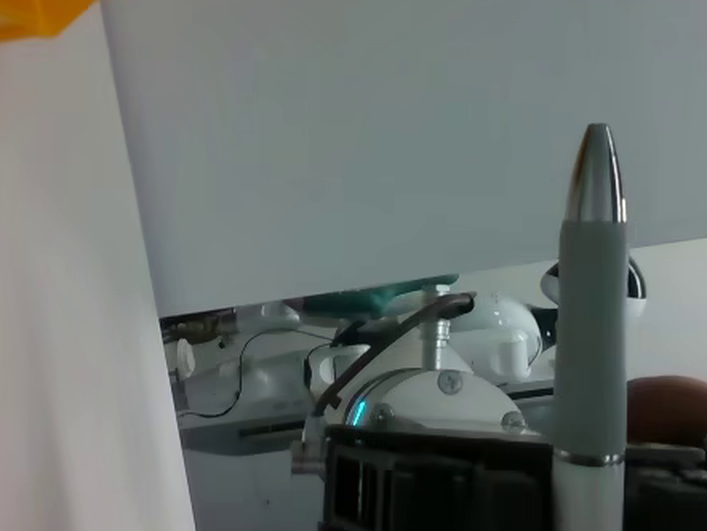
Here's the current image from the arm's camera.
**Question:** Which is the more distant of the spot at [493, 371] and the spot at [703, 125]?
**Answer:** the spot at [493, 371]

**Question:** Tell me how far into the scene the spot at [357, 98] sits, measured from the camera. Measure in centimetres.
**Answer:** Maybe 78.1 cm.

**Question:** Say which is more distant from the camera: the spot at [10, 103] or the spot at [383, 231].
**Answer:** That would be the spot at [383, 231].

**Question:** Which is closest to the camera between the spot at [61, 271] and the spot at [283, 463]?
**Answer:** I'd say the spot at [61, 271].

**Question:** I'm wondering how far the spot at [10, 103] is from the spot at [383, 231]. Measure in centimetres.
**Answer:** The distance is about 32.5 cm.

